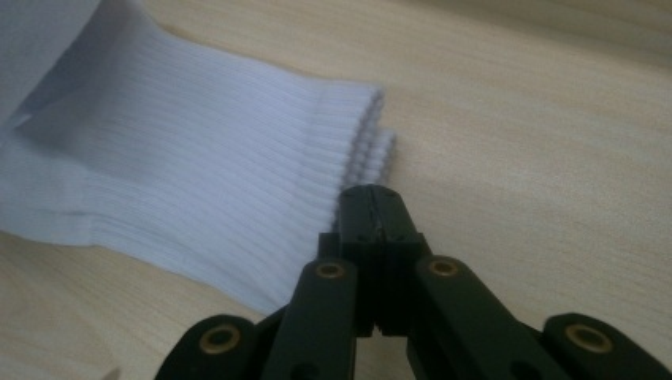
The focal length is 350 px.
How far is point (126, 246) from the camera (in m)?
0.131
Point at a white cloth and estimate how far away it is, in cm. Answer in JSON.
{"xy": [186, 152], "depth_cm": 11.1}
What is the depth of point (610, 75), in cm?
11.2
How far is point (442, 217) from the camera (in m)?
0.116
